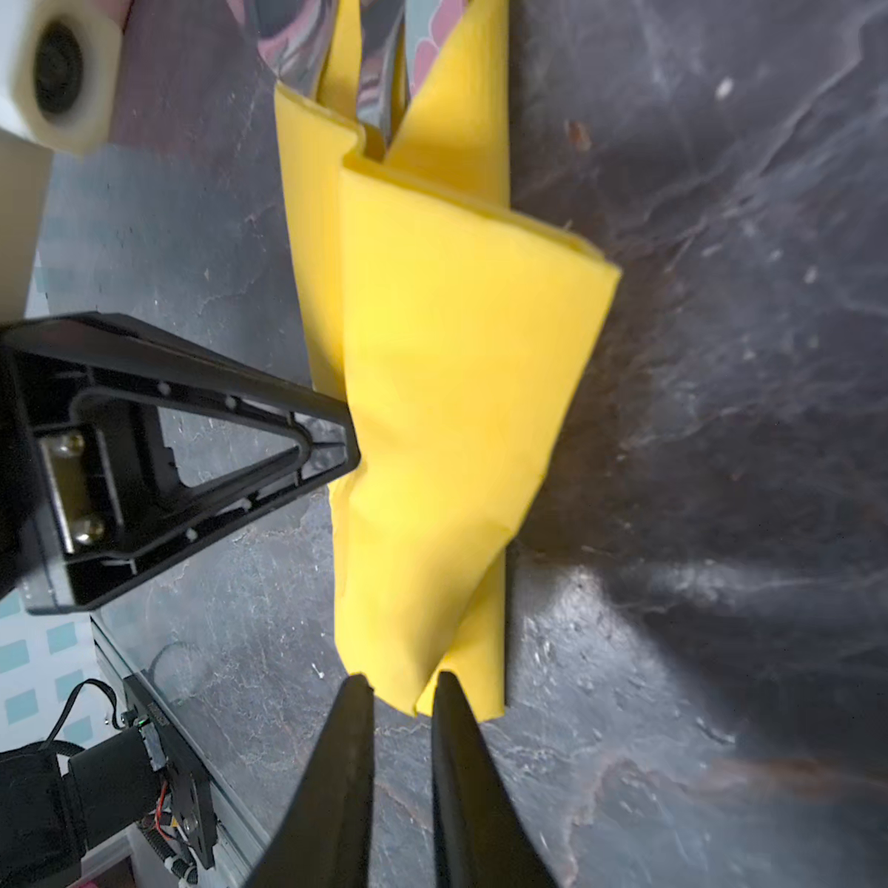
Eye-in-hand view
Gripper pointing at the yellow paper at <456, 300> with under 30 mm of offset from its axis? no
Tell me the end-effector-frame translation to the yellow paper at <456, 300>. right by 10 mm, up by 67 mm, forward by 22 mm
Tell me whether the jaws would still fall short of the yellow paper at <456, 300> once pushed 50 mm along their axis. no
